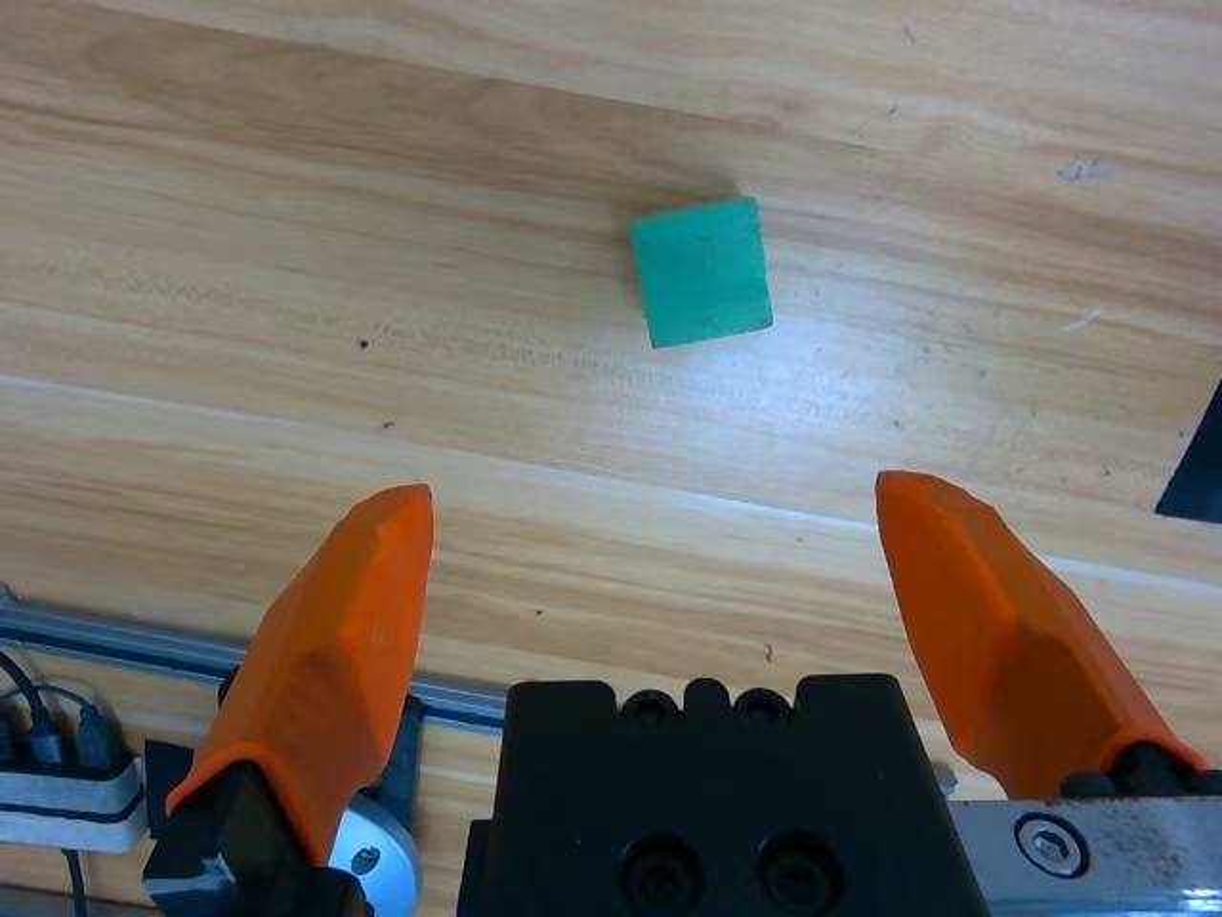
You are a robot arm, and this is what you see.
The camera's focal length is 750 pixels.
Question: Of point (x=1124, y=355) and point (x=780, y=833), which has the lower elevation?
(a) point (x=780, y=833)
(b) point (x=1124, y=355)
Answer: b

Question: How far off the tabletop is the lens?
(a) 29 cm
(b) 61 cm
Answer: a

